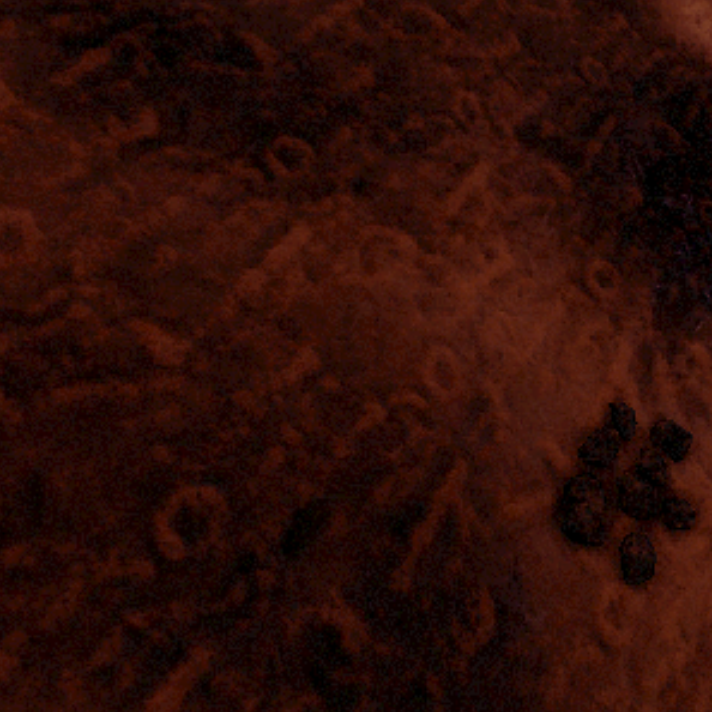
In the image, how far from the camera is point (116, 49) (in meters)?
2.83

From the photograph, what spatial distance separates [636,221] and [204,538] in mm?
2445

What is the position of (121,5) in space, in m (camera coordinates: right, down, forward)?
(-0.84, -1.30, 2.94)

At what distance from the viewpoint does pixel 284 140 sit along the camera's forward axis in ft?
9.52

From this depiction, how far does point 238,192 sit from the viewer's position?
274 centimetres

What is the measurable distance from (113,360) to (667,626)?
1971mm

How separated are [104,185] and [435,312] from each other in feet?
3.86

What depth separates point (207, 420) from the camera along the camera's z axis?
2.33 metres

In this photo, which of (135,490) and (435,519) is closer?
(135,490)

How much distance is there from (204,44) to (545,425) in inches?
76.5

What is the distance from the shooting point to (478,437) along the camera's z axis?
2608 mm

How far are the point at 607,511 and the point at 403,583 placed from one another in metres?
0.85

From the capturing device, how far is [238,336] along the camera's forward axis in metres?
2.48

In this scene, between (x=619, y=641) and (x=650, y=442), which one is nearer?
(x=619, y=641)

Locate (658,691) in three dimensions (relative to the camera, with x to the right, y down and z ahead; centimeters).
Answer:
(99, 108, 240)

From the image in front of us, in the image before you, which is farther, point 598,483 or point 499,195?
point 499,195

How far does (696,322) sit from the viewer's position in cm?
330

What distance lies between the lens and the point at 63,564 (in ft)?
6.66

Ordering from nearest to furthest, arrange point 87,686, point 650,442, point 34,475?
1. point 87,686
2. point 34,475
3. point 650,442

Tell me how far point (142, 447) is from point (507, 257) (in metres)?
1.58

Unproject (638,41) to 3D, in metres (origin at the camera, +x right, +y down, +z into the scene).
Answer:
(1.66, -1.83, 4.24)

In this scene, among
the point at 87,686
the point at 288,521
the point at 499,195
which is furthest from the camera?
the point at 499,195

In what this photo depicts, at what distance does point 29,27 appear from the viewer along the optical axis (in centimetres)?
276
